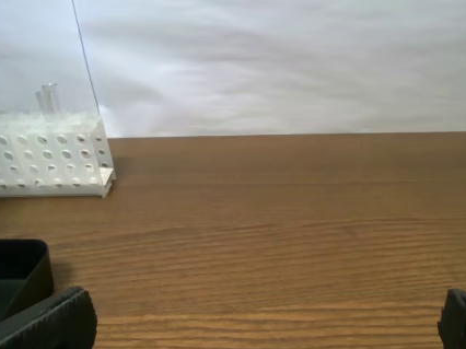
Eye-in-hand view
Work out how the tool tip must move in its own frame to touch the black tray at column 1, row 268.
25.1 centimeters left; 14.0 centimeters down; 18.4 centimeters forward
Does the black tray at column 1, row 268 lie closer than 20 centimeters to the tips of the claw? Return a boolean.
False
